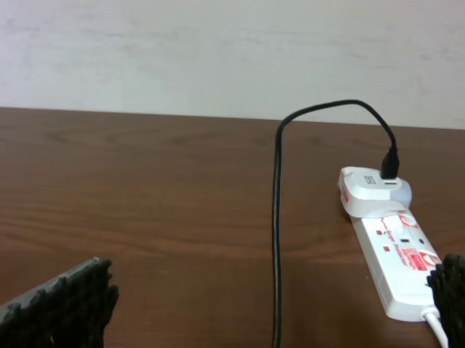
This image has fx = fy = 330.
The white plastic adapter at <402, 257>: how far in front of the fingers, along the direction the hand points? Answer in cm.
16.6
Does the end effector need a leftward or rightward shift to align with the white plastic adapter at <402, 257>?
right
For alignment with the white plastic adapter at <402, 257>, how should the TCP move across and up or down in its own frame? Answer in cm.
right: 12.4 and down: 12.6
